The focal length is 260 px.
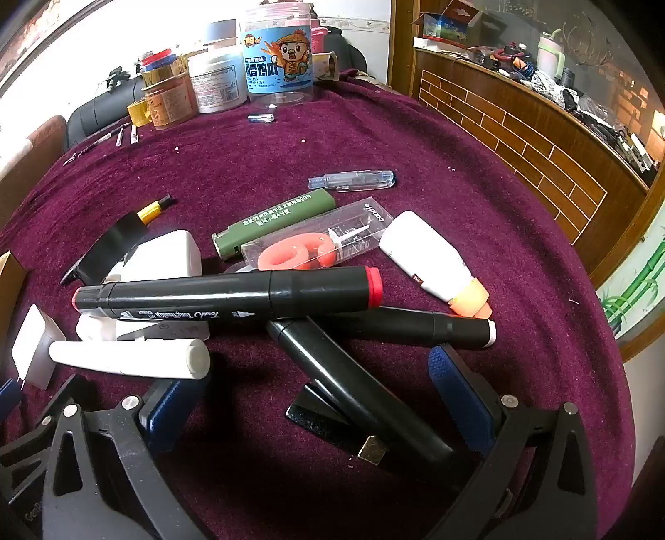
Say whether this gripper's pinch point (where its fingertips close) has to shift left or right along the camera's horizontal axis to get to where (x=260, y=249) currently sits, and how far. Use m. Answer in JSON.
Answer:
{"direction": "left", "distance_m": 0.032}

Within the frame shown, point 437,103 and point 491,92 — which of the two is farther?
point 437,103

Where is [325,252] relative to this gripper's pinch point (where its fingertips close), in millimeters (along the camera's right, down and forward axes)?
(2, -47, 4)

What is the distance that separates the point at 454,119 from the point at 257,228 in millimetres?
1018

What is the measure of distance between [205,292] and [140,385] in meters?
0.077

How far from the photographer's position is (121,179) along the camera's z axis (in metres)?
0.222

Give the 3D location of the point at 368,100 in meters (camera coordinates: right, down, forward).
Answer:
(0.064, -0.224, 0.275)

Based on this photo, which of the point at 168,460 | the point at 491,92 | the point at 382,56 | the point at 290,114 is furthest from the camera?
the point at 382,56

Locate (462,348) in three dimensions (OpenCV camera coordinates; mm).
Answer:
(70, 37, 107)

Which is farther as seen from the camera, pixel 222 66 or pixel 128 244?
pixel 222 66

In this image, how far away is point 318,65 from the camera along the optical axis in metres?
0.311

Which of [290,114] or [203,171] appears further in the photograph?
[290,114]

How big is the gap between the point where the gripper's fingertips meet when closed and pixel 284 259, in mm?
47

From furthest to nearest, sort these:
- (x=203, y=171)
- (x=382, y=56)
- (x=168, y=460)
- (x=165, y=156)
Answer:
(x=382, y=56) > (x=165, y=156) > (x=203, y=171) > (x=168, y=460)

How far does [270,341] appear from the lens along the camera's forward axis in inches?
4.60

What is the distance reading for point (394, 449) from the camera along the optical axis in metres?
0.069

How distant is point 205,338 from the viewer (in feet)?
0.372

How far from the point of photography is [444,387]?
8.9 cm

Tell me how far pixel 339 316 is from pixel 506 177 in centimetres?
19.7

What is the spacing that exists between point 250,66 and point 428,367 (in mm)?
384

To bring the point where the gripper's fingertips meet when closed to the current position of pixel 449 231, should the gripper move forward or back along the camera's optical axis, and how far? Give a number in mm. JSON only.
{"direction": "forward", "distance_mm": 28}

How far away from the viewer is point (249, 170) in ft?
0.670

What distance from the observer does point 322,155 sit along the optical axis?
8.41 inches

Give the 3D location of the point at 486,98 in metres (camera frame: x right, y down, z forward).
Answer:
(0.556, -0.580, 0.566)

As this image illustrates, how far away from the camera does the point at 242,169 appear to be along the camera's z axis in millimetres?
206

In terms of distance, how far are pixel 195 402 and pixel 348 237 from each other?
0.110m

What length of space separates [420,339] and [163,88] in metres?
0.440
